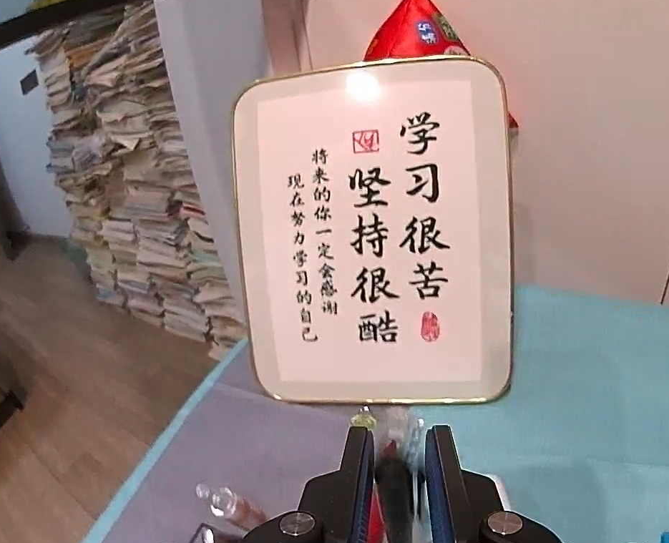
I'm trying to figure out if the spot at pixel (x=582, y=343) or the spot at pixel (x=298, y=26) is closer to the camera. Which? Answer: Closer: the spot at pixel (x=582, y=343)
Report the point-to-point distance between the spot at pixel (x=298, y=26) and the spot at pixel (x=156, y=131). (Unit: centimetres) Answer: I get 46.6 cm.
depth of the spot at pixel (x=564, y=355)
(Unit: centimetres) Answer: The spot at pixel (x=564, y=355) sits about 31.5 cm away.
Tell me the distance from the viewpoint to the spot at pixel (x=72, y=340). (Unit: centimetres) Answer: The depth is 144.4 cm.
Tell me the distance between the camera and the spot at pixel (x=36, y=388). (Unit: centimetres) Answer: I'd estimate 125.7 cm.
